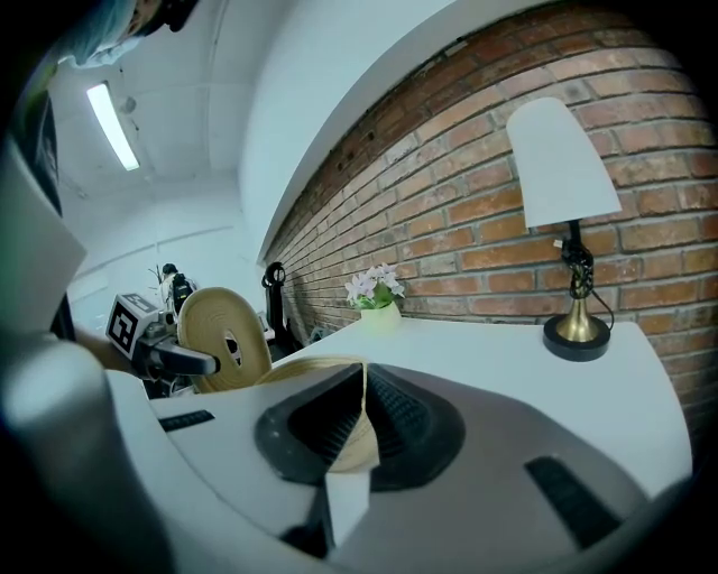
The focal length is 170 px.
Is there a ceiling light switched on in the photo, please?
Yes, a long ceiling light is glowing at the upper left.
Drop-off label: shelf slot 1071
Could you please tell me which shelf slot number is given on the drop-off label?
The drop-off label gives shelf slot 1071.
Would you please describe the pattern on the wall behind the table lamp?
The wall has a pattern of rows of bricks with pale mortar lines between them.
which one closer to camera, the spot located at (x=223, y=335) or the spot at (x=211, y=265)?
The spot located at (x=223, y=335)
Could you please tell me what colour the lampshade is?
The lampshade is white.
